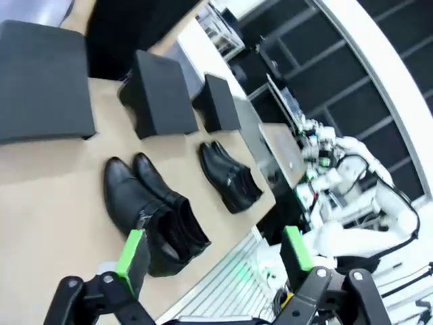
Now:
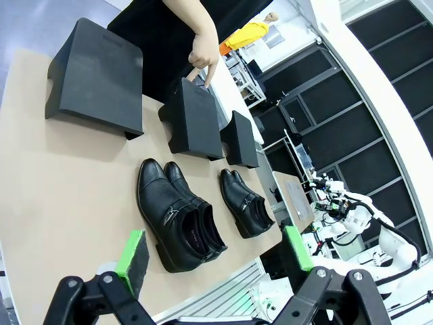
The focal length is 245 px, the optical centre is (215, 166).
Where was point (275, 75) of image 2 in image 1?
[251, 20]
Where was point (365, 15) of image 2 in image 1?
out of view
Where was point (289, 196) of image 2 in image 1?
[279, 148]
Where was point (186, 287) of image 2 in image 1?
[175, 288]
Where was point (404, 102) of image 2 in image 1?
[389, 41]
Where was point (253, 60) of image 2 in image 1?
[226, 8]
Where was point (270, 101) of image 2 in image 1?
[249, 46]
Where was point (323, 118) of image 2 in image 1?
[306, 59]
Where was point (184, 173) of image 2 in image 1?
[156, 162]
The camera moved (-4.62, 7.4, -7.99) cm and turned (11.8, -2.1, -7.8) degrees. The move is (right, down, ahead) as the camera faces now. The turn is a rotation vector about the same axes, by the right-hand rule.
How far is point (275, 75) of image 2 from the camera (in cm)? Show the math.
Match in image 1: (251, 20)
Lens distortion: too large to triangulate
Depth ≈ 563.5 cm
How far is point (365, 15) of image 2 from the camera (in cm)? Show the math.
Match in image 1: out of view, so can't triangulate
Depth ≈ 407.7 cm
